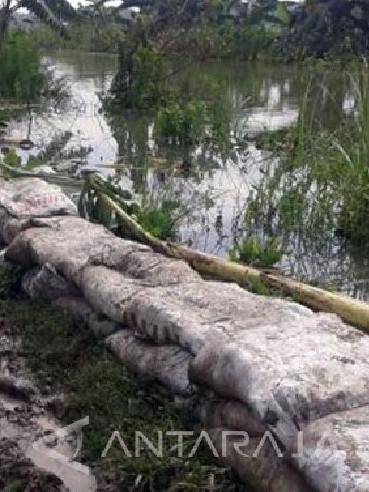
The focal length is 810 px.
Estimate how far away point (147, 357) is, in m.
3.041
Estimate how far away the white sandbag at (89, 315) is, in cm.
365.2
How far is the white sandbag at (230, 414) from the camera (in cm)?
258.0
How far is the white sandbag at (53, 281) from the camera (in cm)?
391.2
